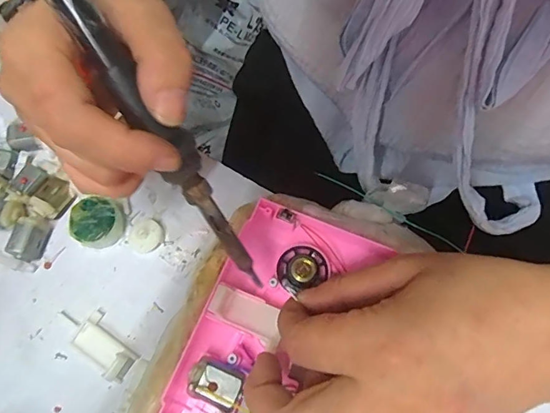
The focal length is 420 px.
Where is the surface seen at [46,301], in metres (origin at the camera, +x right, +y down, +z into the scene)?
(-0.148, 0.061, 0.266)

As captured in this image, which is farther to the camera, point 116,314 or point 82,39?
point 116,314

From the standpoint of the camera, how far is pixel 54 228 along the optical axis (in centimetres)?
28.4

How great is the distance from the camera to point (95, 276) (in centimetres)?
27.3

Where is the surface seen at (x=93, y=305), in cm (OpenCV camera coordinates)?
(-11.7, 6.3, 26.6)

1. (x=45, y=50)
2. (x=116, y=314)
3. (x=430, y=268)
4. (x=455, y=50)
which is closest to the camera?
(x=45, y=50)

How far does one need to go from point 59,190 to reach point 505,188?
320 mm

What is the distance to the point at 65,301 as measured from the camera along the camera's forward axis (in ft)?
0.875

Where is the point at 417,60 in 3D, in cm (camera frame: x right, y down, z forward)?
(7.2, -7.4, 21.7)

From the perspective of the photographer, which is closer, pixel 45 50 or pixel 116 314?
pixel 45 50

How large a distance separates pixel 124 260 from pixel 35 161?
0.351ft

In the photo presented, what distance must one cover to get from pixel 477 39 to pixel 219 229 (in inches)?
5.55

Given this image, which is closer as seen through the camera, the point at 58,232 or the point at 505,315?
the point at 505,315

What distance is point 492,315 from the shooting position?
0.158 m

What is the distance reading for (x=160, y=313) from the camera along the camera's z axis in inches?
10.37

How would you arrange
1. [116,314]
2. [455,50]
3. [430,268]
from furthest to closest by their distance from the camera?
[116,314], [455,50], [430,268]

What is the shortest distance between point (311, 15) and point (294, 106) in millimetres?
214

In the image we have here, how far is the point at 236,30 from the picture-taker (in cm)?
79.1

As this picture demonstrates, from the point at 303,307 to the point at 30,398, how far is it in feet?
0.571

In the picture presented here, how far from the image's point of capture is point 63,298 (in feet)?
0.877

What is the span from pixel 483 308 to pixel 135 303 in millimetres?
200

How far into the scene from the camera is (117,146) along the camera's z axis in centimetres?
15.6

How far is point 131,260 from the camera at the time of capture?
0.911ft
